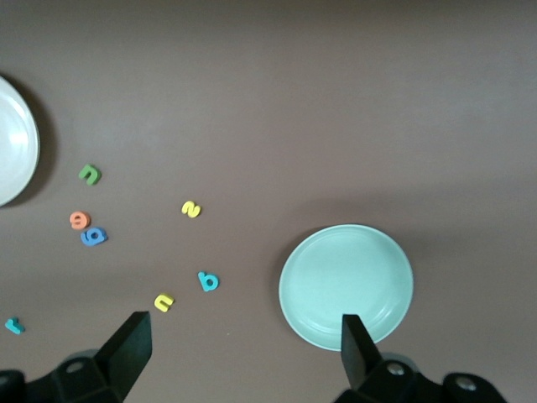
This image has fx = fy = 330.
How big is the sideways gap from the hand to the blue plate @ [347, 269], and which way, in m? No need to be exact. Use signs: + is left.
-0.13

Along the approach vector, what's the offset from the TCP to the blue plate, in m? No need to be exact.
0.32

